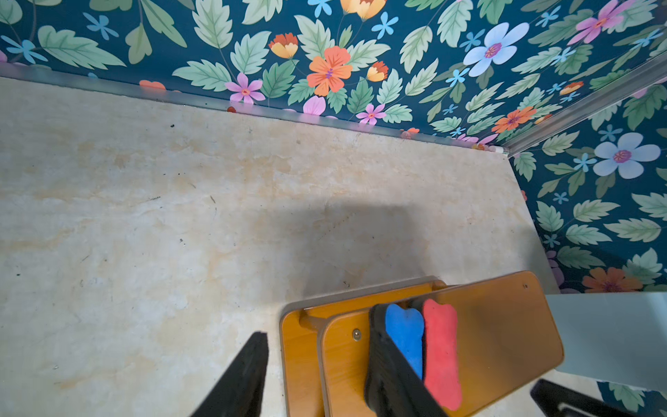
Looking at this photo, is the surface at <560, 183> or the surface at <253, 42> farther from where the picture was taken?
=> the surface at <560, 183>
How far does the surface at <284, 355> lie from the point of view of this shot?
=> 28.0 centimetres
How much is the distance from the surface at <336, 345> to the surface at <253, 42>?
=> 34.8 centimetres
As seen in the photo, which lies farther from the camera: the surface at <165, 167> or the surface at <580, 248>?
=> the surface at <580, 248>
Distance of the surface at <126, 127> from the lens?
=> 29.5 centimetres
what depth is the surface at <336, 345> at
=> 17.6 centimetres
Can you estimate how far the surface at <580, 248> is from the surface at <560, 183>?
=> 15.5 centimetres
